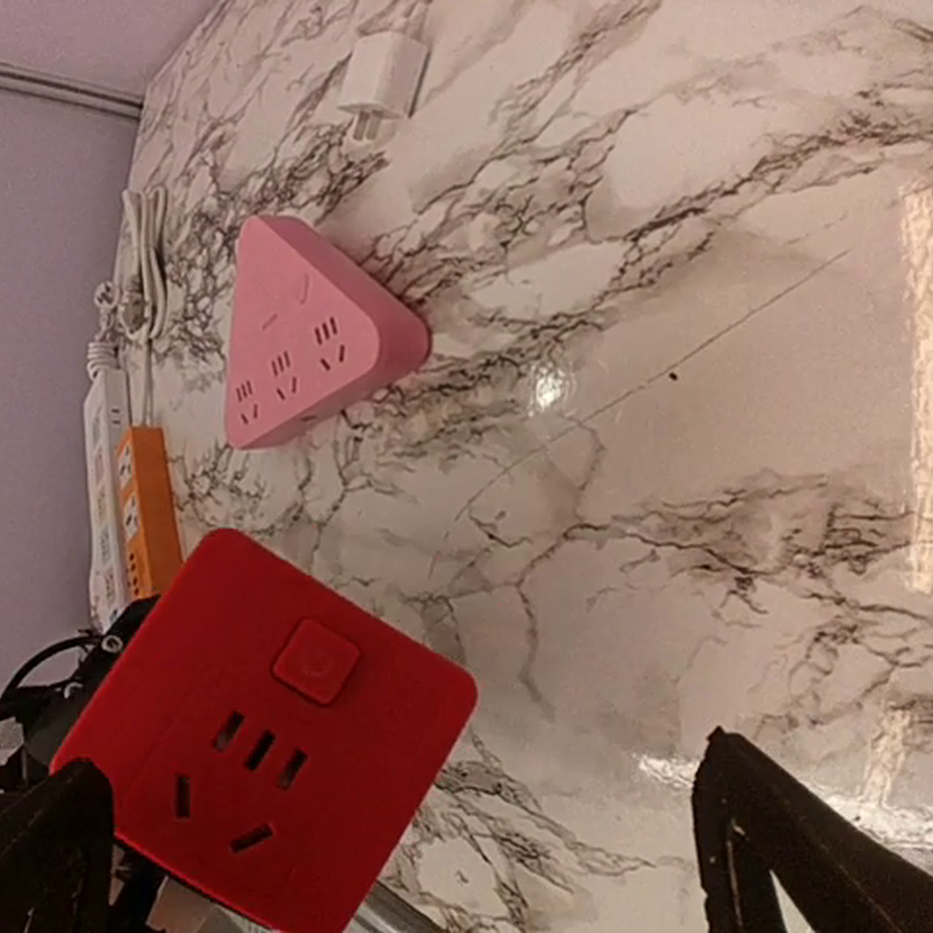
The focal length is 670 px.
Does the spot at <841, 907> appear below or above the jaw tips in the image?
The spot at <841, 907> appears below the jaw tips in the image.
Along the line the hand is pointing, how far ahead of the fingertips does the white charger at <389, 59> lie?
The white charger at <389, 59> is 29.7 centimetres ahead.
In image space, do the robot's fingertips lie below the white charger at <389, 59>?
Yes.
